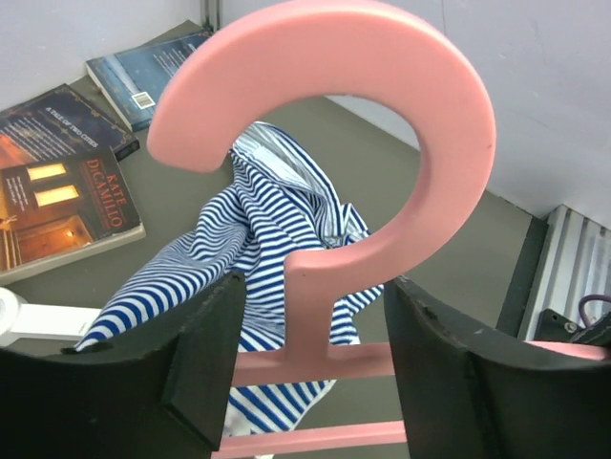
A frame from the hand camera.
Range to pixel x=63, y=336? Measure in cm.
37 centimeters.
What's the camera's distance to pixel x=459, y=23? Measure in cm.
51 centimeters.
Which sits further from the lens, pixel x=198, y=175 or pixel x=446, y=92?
Pixel x=198, y=175.
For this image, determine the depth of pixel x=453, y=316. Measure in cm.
9 centimeters.
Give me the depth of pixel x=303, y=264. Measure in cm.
11 centimeters.
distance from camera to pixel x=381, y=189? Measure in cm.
57 centimeters.
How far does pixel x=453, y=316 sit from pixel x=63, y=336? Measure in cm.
40 centimeters.
